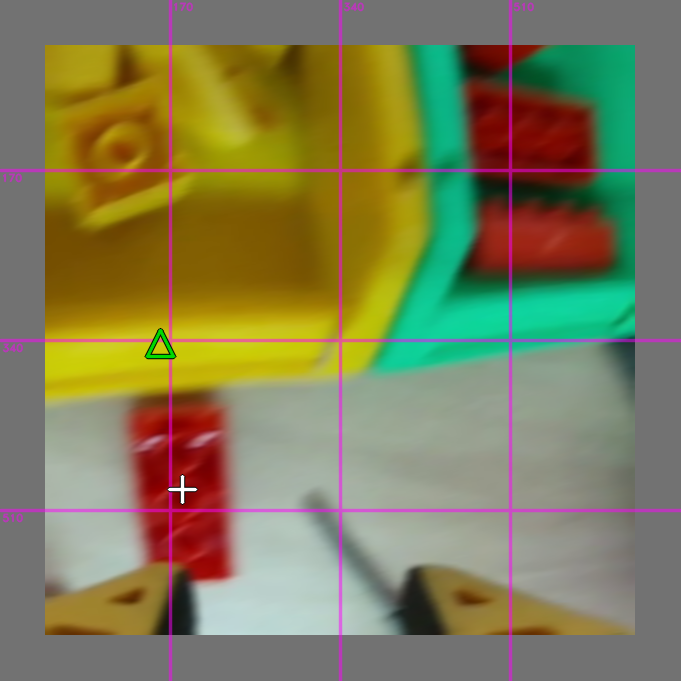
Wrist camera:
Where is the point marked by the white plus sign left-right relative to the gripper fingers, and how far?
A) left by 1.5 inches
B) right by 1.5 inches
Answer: A) left by 1.5 inches
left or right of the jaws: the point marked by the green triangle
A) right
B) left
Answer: B) left
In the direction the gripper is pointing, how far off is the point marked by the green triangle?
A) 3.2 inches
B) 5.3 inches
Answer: A) 3.2 inches
